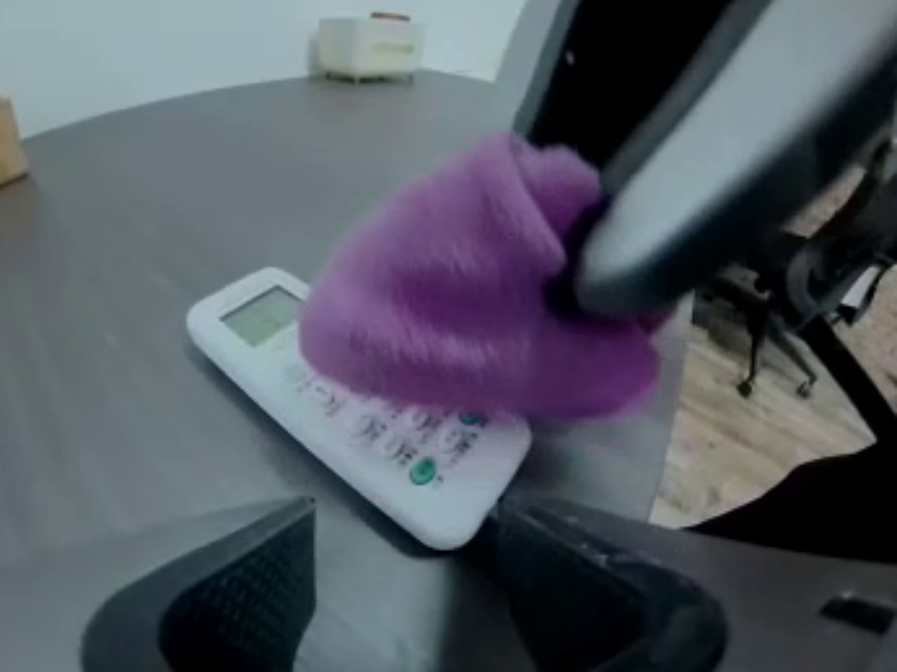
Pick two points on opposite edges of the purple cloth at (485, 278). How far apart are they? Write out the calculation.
Actual size ~ 5.1 cm
Edge pixels: (474, 407), (498, 136)
Apparent size = sqrt((498 - 474)**2 + (407 - 136)**2) = 272 px
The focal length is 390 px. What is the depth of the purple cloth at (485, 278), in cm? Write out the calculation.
Depth = focal length * actual size / apparent size = 390 * 5.1 / 272 = 7.3 cm
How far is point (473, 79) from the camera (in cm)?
95.0
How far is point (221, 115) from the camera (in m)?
0.48
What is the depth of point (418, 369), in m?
0.07
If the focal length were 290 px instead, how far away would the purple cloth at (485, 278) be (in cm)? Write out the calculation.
Depth = focal length * actual size / apparent size = 290 * 5.1 / 272 = 5.4 cm
